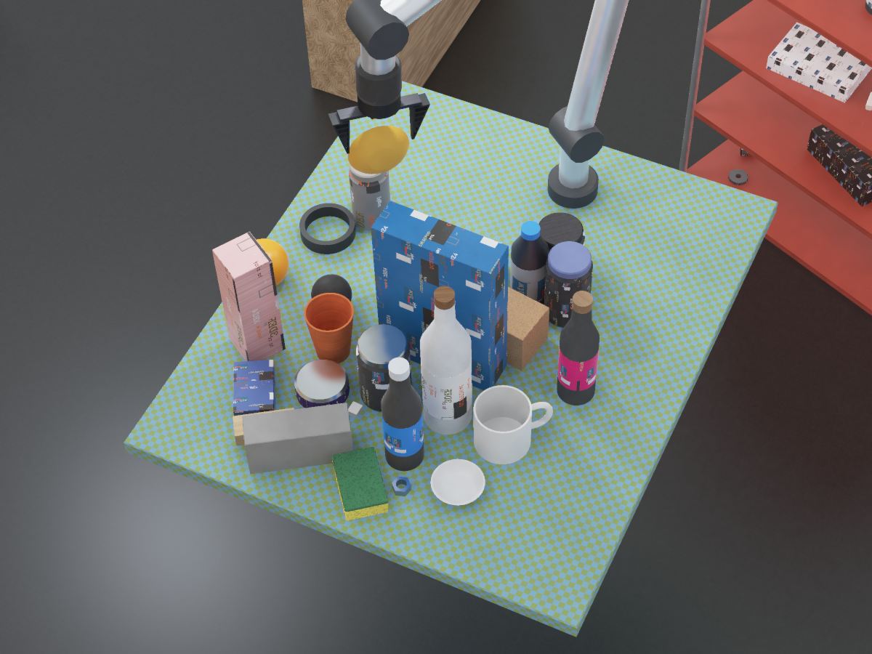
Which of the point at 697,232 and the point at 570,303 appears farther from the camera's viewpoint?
the point at 697,232

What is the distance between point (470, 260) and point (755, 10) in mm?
1572

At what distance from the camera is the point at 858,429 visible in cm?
361.4

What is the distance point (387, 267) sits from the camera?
255.7 centimetres

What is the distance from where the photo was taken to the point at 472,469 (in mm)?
2576

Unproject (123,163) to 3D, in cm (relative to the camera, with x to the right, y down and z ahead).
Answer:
(-76.1, -39.9, 413.4)

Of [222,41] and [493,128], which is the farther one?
[222,41]

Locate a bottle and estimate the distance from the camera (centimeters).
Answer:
(402, 419), 248.3 centimeters

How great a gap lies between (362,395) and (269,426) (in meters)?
0.175

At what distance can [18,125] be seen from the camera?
166.13 inches

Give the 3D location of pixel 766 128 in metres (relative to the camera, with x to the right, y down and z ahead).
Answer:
(0.747, -0.447, 3.834)

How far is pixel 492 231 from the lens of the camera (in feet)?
9.459

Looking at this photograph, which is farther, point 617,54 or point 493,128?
point 617,54

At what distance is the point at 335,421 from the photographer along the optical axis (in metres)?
2.553

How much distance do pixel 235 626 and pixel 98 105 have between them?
4.997 ft

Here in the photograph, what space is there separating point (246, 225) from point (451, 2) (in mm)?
793

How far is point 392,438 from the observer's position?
8.297 ft

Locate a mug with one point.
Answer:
(505, 424)

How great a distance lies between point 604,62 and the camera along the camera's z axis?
2.684 meters
